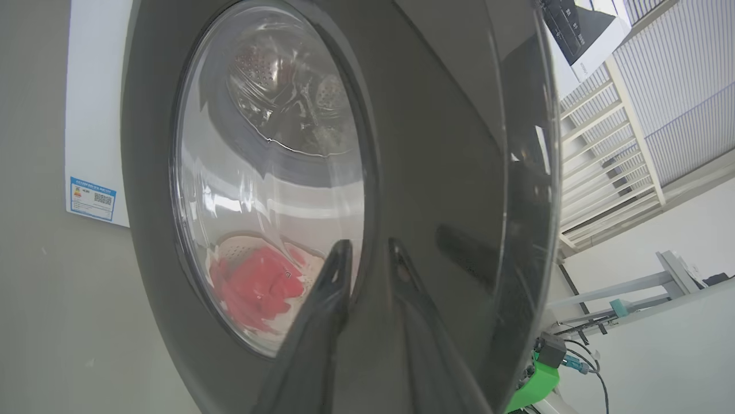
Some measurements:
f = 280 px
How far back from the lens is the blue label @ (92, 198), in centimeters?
The blue label @ (92, 198) is at a depth of 42.9 centimetres.
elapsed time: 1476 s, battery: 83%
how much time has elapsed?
1476 seconds have elapsed.
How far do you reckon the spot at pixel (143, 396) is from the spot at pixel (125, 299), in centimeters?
The distance of the spot at pixel (143, 396) from the spot at pixel (125, 299) is about 19.4 centimetres.
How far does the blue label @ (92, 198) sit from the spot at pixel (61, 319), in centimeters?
The distance of the spot at pixel (61, 319) from the blue label @ (92, 198) is about 25.2 centimetres.
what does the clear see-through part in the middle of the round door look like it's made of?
glass or clear plastic
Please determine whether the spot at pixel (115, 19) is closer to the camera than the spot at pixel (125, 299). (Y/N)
Y
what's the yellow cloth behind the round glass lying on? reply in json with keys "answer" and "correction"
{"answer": "a light surface with small holes, like a washer drum", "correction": "the cloth is red, not yellow"}
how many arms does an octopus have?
an octopus has eight arms.
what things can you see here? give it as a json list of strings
["washing machine door", "red cloth", "gripper fingers", "blue and white label", "white railing", "green object", "cables"]
